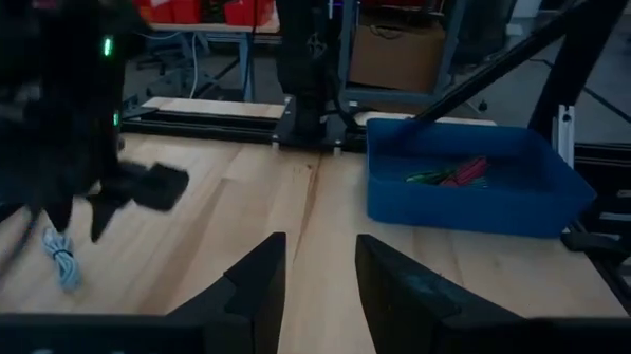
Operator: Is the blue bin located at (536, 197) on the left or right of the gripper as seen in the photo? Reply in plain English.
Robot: Aligning the TCP with the blue bin located at (536, 197) requires a shift to the right.
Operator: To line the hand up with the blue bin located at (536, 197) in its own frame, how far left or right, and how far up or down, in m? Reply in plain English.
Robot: To line the gripper up with the blue bin located at (536, 197) in its own frame, it should move 0.261 m to the right and 0.079 m down.
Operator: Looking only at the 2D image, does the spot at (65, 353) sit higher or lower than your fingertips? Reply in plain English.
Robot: In the 2D image, the spot at (65, 353) appears lower than the fingertips.
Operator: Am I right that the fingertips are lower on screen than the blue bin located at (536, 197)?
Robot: Yes.
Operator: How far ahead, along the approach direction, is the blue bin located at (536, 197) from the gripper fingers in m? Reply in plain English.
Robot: Depth-wise, along the approach, the blue bin located at (536, 197) lies in front of the fingers by 0.262 m.
